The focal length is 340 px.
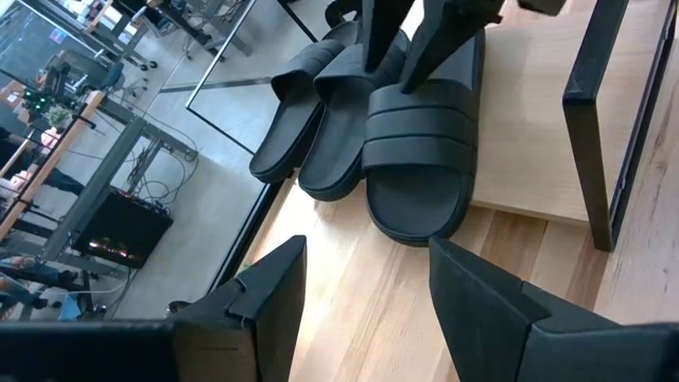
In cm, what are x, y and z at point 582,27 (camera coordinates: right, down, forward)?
(22.1, -15.3, 31.2)

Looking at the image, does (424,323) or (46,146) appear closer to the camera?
(424,323)

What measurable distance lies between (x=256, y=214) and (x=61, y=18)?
4.395m

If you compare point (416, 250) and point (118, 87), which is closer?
point (416, 250)

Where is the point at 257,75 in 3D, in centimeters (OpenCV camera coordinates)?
(-75.4, -105.4, 306.2)

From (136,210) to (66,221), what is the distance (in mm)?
434

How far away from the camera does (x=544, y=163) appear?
27.3cm

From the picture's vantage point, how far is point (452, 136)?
285 millimetres

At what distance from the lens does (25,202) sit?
2264 millimetres

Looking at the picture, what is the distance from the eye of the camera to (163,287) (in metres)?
2.390

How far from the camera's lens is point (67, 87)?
8.428 feet

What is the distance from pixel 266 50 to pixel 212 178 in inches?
53.79

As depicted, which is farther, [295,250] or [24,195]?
[24,195]

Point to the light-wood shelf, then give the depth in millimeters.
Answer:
(530,106), 305 millimeters

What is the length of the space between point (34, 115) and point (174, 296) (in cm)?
169.7

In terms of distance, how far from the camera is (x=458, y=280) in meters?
0.082

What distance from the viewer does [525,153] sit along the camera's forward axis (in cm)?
28.8

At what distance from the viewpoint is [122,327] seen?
0.034 metres
